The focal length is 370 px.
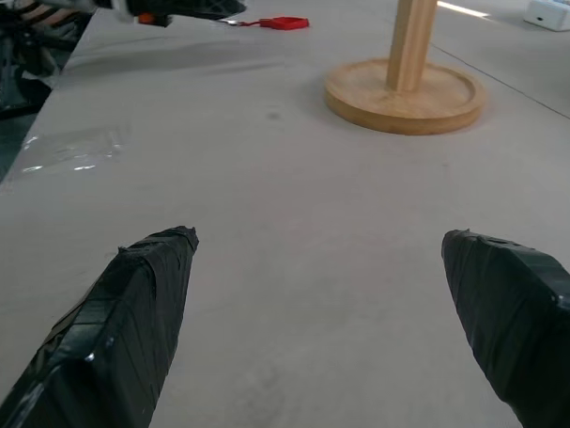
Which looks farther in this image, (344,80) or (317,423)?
(344,80)

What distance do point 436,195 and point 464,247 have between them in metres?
0.127

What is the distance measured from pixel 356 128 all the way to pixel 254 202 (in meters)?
0.110

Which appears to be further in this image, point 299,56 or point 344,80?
point 299,56

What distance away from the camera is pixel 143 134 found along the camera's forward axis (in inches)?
10.53

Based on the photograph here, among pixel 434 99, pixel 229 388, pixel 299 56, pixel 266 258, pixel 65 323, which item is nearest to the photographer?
pixel 65 323

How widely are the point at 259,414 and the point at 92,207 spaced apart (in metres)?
0.148

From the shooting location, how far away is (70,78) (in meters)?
0.353

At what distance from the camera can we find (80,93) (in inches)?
12.83

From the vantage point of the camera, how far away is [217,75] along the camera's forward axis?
1.147 ft

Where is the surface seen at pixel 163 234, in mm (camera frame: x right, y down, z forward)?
(-31, 5, 94)

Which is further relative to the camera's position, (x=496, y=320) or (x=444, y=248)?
(x=444, y=248)

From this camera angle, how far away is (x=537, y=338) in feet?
0.211

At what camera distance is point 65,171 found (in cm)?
23.3

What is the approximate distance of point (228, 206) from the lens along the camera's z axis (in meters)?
0.204

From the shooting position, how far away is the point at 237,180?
0.223 metres

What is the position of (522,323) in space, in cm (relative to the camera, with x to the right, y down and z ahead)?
(4.3, 2.0, 6.8)

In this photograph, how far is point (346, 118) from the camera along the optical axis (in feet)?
0.916

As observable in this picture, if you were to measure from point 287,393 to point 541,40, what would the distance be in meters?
0.492

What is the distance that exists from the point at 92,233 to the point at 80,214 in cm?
2.1

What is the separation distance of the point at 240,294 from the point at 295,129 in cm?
15.0

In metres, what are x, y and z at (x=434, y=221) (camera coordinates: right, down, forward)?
(0.078, 0.004, 0.194)

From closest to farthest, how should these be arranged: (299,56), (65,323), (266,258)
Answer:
(65,323) < (266,258) < (299,56)
